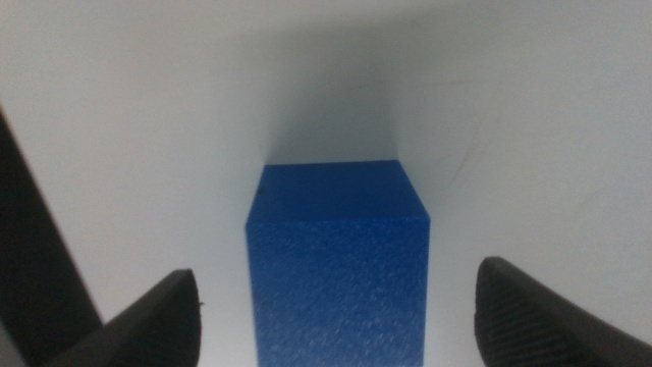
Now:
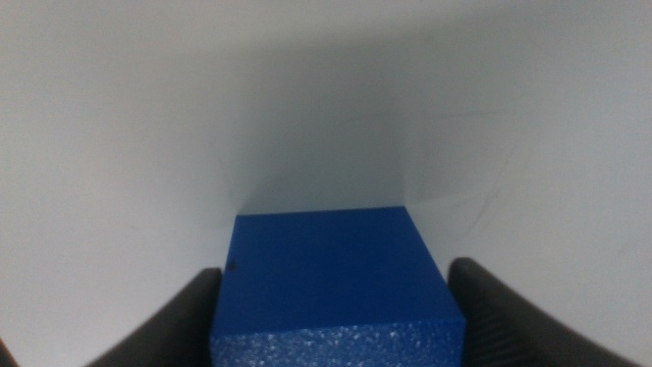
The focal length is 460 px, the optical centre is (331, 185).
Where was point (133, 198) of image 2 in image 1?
[186, 149]
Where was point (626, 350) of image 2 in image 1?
[596, 294]
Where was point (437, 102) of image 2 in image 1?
[422, 74]
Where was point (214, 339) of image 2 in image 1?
[246, 225]
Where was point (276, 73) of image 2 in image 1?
[295, 52]
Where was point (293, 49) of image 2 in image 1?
[309, 32]
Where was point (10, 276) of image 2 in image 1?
[91, 211]
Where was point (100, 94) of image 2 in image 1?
[165, 68]
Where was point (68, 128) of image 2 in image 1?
[141, 94]
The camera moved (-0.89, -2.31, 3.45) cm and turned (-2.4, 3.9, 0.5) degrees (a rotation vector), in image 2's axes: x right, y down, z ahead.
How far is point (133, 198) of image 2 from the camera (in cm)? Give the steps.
Same point in image 1: (186, 149)
Lens distortion: small
Corrected for the turn = (186, 149) rotated by (2.4, -3.9, -0.5) degrees = (150, 130)
Parallax in y = 130 − 198 = -68 px
Pixels from centre = 130 − 185 = -55 px
Depth = (focal length × move down − pixels from centre × move ahead) / parallax = (460 × (-2.31) − (-55) × 3.45) / (-68) = (-1062.6 − (-189.75)) / (-68) = -872.85 / (-68) = 12.8 cm
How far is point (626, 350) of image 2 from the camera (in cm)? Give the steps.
Same point in image 1: (596, 294)
Lens distortion: small
Corrected for the turn = (596, 294) rotated by (2.4, -3.9, -0.5) degrees = (555, 268)
Parallax in y = 268 − 350 = -82 px
Pixels from centre = 268 − 185 = 83 px
Depth = (focal length × move down − pixels from centre × move ahead) / parallax = (460 × (-2.31) − 83 × 3.45) / (-82) = (-1062.6 − 286.35) / (-82) = -1348.95 / (-82) = 16.5 cm
